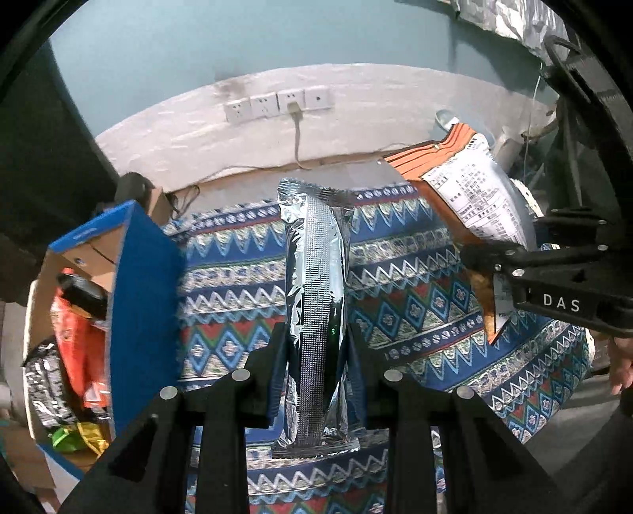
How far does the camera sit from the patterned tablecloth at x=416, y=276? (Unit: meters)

0.288 m.

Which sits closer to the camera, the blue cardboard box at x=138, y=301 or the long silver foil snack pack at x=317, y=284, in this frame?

The long silver foil snack pack.

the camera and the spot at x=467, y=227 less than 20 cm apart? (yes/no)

Yes.

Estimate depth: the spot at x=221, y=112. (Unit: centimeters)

61.8 cm.

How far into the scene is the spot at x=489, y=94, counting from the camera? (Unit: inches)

24.2 in.

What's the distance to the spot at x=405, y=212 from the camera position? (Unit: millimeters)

315 mm.

